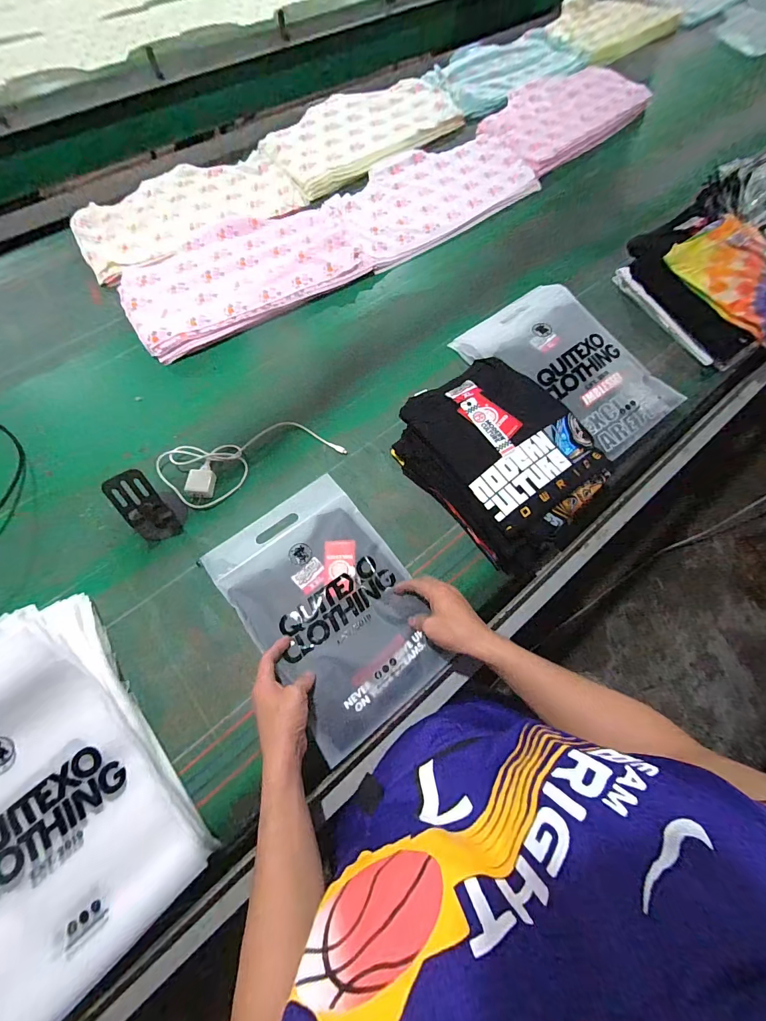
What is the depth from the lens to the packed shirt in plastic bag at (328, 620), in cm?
57.0
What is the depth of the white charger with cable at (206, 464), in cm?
65.2
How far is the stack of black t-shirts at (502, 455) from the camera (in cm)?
61.6
